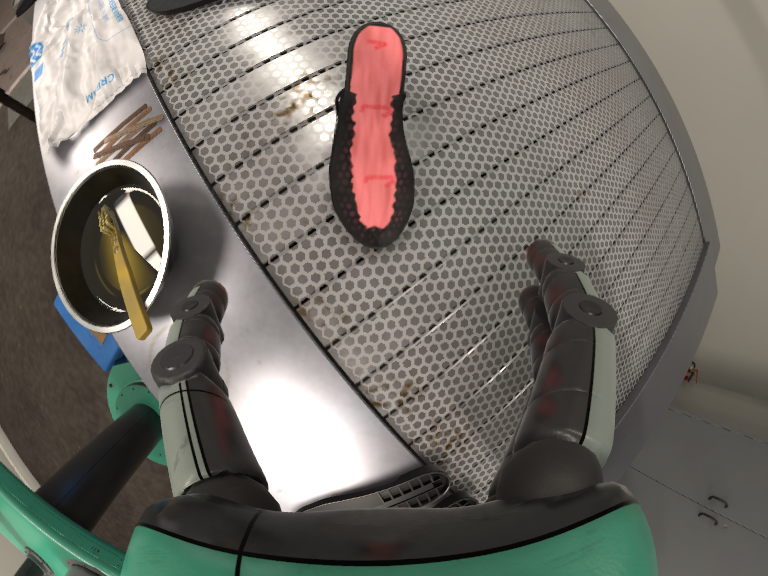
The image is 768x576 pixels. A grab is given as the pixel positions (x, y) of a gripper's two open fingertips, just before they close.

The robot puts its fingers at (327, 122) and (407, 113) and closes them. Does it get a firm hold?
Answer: Yes

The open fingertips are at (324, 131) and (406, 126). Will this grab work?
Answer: Yes

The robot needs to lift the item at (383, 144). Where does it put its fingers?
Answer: [[325, 129], [407, 113]]

